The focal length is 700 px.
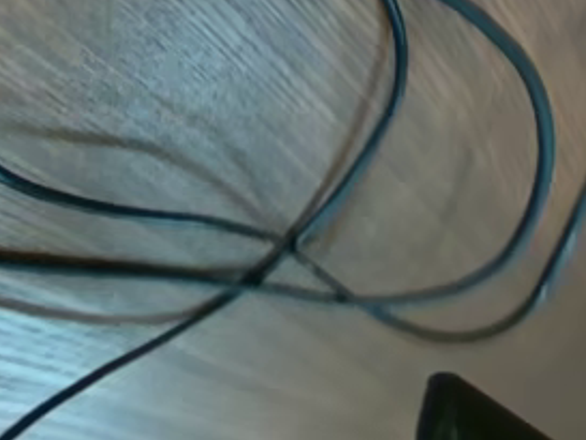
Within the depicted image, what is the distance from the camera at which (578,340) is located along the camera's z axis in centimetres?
42.7

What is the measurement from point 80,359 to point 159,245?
5.3 cm

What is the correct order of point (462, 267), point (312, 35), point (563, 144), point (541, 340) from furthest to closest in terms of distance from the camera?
point (541, 340), point (462, 267), point (563, 144), point (312, 35)

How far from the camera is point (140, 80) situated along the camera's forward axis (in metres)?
0.172

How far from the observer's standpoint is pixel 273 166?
217 mm

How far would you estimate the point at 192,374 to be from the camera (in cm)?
26.9

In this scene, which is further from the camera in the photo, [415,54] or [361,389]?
[361,389]

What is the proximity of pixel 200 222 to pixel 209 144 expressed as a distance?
2.9 centimetres

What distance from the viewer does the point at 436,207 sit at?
27.3 centimetres

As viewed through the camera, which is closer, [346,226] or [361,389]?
[346,226]

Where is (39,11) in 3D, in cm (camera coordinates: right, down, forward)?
(-5.7, -4.7, 14.7)

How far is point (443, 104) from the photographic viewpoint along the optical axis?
236 mm

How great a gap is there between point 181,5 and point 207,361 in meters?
0.148

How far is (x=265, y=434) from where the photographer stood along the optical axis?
32.8 cm

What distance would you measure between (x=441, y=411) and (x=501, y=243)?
0.226m

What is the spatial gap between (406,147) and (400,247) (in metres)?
0.052

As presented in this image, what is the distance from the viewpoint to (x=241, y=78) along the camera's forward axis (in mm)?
188

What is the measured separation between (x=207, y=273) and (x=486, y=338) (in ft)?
0.610

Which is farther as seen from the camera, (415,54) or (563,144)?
(563,144)

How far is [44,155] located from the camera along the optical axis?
0.172 metres

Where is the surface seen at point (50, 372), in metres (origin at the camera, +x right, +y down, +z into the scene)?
(-0.082, 0.051, 0.230)

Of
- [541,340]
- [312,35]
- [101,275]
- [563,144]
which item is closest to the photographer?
[312,35]

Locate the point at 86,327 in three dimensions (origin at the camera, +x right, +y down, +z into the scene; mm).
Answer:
(-67, 35, 223)
